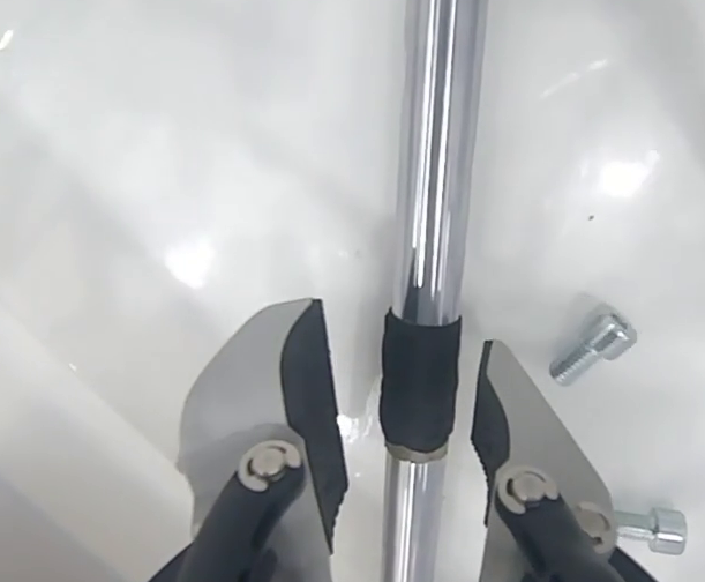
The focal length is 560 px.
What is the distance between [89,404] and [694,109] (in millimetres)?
166

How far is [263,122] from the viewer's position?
0.412ft

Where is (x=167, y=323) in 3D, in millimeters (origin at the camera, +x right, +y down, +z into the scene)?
(-48, 9, 145)

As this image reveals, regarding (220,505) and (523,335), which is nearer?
(220,505)

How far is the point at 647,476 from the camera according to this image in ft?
0.471

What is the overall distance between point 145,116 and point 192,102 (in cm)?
1.1

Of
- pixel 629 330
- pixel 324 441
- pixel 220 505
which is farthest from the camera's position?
pixel 629 330

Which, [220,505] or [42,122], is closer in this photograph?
[220,505]

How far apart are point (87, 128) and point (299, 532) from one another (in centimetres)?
10.2

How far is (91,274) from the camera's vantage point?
0.467 ft

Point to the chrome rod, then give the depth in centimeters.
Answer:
(440, 90), 11.5 centimeters

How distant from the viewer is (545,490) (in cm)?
8.5

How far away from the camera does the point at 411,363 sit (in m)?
0.128

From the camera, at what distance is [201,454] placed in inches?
3.76

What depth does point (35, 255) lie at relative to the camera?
14.2 centimetres

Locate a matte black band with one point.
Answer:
(421, 381)

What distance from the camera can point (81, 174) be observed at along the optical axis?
134 millimetres

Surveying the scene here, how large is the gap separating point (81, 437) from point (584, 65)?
0.161 m

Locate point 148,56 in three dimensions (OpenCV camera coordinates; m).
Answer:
(-0.044, -0.050, 0.123)
